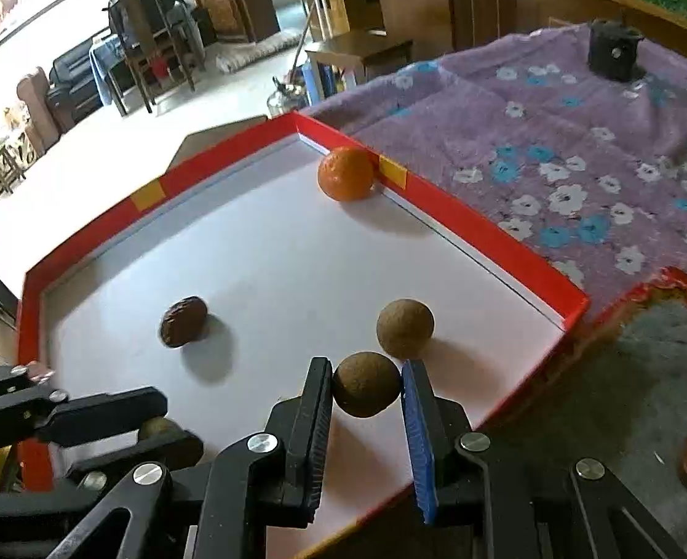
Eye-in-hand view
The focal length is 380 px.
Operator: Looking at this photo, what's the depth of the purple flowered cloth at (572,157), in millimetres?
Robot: roughly 230 millimetres
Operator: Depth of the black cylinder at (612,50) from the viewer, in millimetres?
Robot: roughly 273 millimetres
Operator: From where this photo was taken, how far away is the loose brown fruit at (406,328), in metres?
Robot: roughly 0.149 metres
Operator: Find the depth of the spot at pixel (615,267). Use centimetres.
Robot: roughly 17.1 centimetres
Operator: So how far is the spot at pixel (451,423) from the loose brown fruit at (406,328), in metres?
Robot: roughly 0.065 metres
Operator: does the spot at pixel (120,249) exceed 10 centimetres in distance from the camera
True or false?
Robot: true
